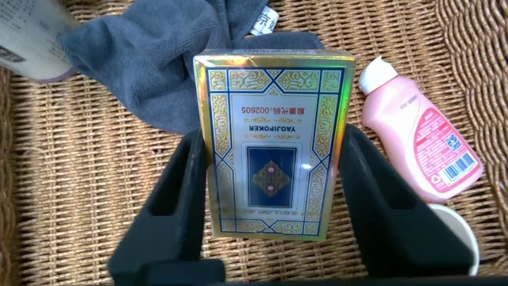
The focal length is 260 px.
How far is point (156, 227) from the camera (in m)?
0.077
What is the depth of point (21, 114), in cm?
21.2
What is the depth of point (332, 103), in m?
0.105
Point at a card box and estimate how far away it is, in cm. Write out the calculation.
Position in the image: (271, 143)
Edges: (205, 143), (341, 146)
Span in the image = √((341 − 205)² + (146 − 143)²) = 136 px
Actual span ≈ 6.1 cm
Depth = focal length × actual span / span in the image = 260 × 6.1 / 136 = 11.7 cm
